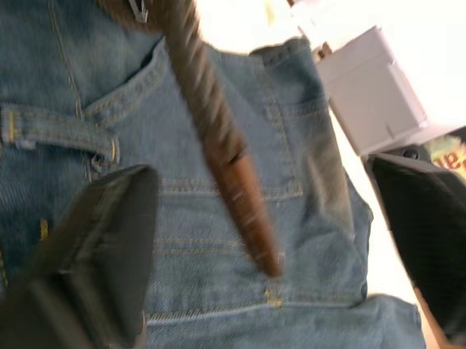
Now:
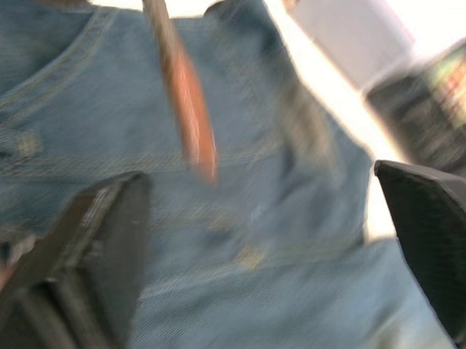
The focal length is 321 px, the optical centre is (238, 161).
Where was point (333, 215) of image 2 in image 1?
[342, 268]
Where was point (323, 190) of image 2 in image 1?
[335, 243]
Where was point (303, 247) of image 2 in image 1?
[317, 295]
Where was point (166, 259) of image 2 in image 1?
[208, 284]
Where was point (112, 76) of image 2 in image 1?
[177, 97]
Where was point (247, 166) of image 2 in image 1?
[275, 206]
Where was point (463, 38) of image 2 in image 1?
[462, 125]
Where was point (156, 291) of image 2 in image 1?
[197, 315]
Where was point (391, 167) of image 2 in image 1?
on the gripper
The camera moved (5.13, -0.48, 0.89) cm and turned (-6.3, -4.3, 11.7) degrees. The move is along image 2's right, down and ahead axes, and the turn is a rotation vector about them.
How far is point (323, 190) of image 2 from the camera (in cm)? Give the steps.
In image 1: (335, 243)
Lens distortion: small
Without the rotation = (335, 243) rotated by (6.3, 4.3, -11.7) degrees = (371, 184)
Disparity in x = 371 - 323 = 48 px
Pixels from centre = 371 - 238 = 133 px
Depth = (focal length · move right - pixels from centre · move ahead) / disparity = (321 · 5.13 - 133 · 0.89) / 48 = (1646.73 - 118.37) / 48 = 1528.36 / 48 = 31.8 cm
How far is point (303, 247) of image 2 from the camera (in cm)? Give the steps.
In image 1: (317, 295)
Lens distortion: small
Without the rotation = (317, 295) rotated by (6.3, 4.3, -11.7) degrees = (362, 237)
Disparity in x = 362 - 303 = 59 px
Pixels from centre = 362 - 238 = 124 px
Depth = (focal length · move right - pixels from centre · move ahead) / disparity = (321 · 5.13 - 124 · 0.89) / 59 = (1646.73 - 110.36) / 59 = 1536.37 / 59 = 26.0 cm
